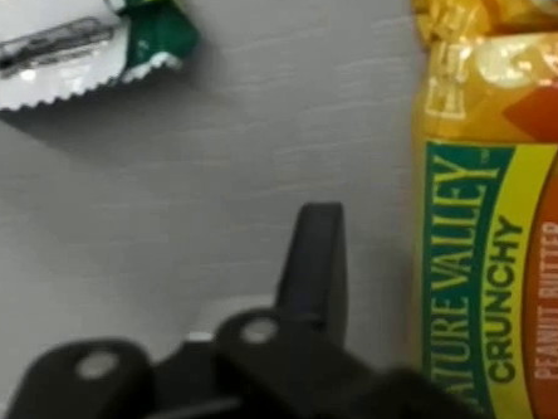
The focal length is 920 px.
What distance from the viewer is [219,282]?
21.1cm

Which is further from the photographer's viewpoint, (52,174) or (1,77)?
(52,174)

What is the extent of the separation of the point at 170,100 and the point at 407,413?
11.7cm

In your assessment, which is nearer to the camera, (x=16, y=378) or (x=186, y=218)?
(x=186, y=218)

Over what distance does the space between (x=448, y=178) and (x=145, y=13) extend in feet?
0.212

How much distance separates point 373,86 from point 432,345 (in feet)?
0.177

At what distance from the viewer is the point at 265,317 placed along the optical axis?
117mm

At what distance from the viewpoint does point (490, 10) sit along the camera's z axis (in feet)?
0.537

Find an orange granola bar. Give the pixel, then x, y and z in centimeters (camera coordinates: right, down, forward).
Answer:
[524, 193], at (4.6, -0.3, 16.6)

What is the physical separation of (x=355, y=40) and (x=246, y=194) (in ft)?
0.136

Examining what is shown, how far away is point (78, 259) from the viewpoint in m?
0.213

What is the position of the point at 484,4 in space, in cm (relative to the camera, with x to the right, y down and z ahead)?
(3.8, -3.8, 16.4)

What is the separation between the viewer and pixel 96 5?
0.550 ft

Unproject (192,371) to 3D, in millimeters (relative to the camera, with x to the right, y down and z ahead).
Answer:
(-10, 20, 119)

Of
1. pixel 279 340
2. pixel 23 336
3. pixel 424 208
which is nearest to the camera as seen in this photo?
pixel 279 340

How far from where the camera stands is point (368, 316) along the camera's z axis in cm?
20.9

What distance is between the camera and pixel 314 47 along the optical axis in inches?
7.34

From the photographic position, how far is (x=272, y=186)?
0.656 ft
